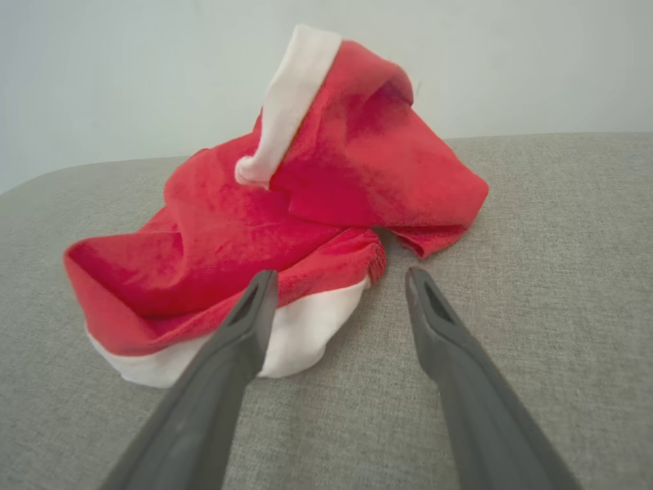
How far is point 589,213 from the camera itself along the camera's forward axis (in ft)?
0.55

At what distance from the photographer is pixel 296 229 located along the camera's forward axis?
15.8 centimetres

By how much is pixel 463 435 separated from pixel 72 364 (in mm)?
187

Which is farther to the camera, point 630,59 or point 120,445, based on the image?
point 630,59

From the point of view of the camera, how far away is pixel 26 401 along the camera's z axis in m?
0.16

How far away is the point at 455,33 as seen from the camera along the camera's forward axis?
1.270 ft

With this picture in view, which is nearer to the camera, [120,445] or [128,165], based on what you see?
[120,445]

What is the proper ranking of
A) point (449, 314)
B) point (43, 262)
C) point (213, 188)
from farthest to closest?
point (43, 262) → point (213, 188) → point (449, 314)

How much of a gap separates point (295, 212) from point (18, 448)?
0.16m

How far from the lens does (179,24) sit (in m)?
0.50

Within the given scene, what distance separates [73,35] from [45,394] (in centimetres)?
63.1

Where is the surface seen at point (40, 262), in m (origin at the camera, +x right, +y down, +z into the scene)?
(-0.208, 0.013, 0.253)

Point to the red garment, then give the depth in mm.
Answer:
[244, 232], 152 mm

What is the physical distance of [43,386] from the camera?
16.1cm

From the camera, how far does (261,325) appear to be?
94 millimetres

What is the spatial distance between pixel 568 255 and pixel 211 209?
17.0cm

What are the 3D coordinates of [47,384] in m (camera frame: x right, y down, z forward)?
(-0.135, 0.067, 0.161)

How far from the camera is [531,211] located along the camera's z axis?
0.589ft
